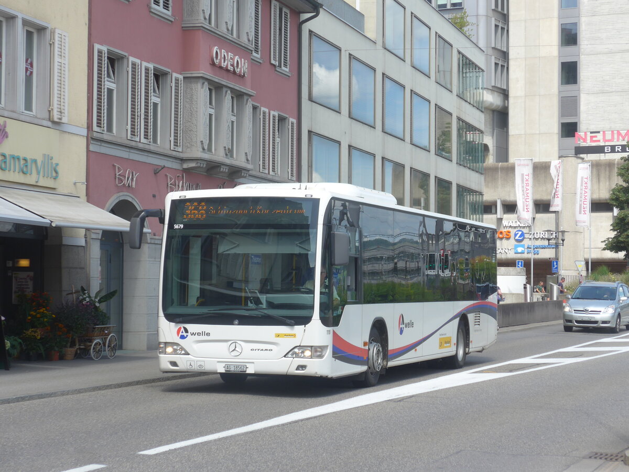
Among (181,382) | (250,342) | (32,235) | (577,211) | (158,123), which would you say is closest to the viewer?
(250,342)

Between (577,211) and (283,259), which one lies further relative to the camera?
(577,211)

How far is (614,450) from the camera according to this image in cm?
899

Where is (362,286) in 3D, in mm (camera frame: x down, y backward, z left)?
(730, -13844, -700)

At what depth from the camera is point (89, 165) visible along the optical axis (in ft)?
64.5

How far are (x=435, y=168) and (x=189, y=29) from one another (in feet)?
70.8

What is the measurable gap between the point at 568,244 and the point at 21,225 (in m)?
62.4

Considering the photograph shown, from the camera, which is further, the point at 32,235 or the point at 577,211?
the point at 577,211

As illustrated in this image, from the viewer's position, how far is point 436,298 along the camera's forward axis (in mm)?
17047

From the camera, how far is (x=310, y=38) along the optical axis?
102ft

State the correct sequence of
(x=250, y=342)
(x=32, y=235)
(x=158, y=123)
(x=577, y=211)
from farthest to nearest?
(x=577, y=211), (x=158, y=123), (x=32, y=235), (x=250, y=342)

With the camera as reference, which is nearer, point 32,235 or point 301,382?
point 301,382

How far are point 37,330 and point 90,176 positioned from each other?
12.4 ft

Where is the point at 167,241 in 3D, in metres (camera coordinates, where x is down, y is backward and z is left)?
(0.08, -13.12, 2.00)

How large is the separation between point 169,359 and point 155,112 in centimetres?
1070

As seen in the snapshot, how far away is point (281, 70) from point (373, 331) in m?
16.0

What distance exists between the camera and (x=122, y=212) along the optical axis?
71.6 feet

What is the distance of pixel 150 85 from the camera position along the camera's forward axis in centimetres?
2192

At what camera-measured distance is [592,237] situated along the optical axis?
7588 cm

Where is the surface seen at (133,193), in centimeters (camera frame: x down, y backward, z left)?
(-93, -2120, 400)

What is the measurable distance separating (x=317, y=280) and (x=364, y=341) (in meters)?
1.77

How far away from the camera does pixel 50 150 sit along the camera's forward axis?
1847 centimetres

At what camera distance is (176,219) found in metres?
13.1
